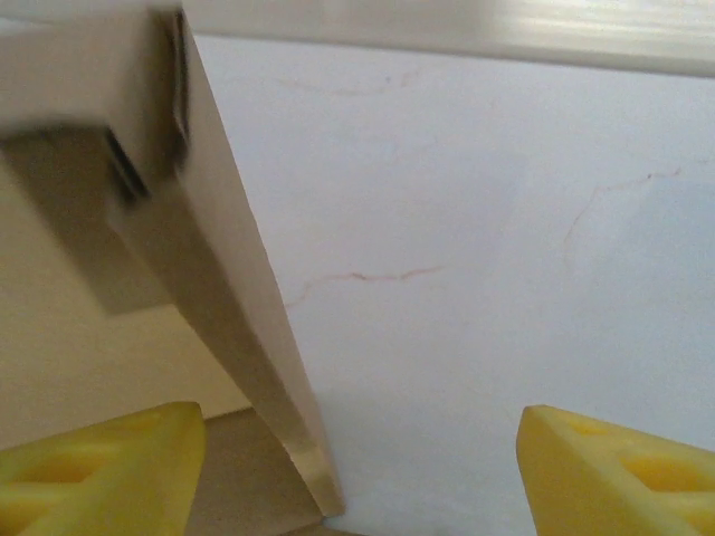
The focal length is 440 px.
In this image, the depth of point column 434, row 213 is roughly 253 millimetres.
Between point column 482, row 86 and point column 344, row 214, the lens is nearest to point column 344, row 214.
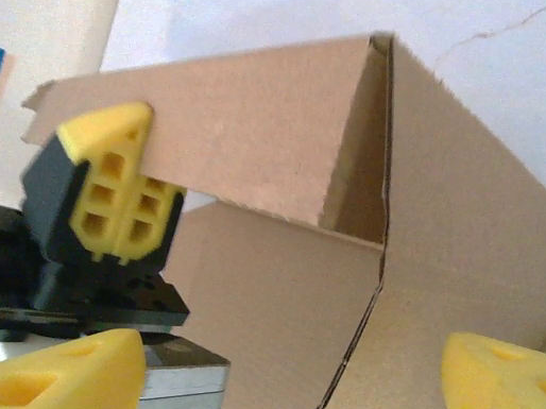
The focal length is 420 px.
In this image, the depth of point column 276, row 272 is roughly 323 millimetres.
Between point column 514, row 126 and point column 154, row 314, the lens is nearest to point column 154, row 314.
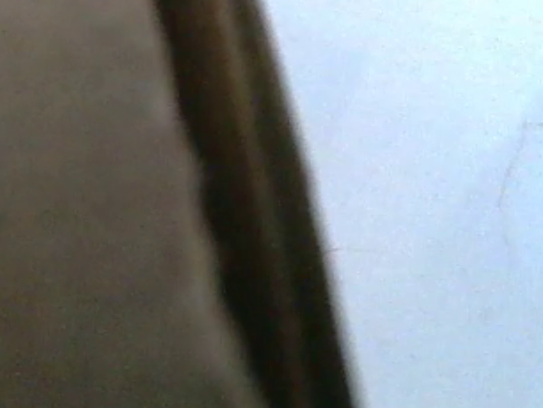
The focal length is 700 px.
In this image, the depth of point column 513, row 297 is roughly 245 millimetres.
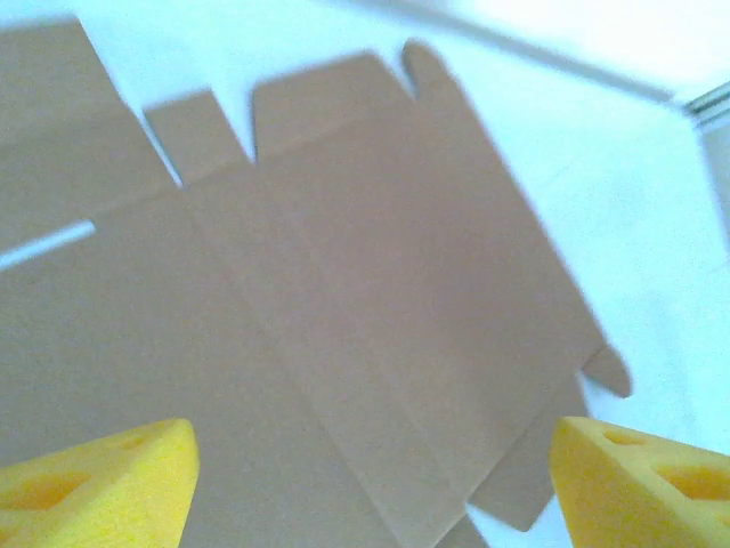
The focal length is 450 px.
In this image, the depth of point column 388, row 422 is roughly 295 millimetres.
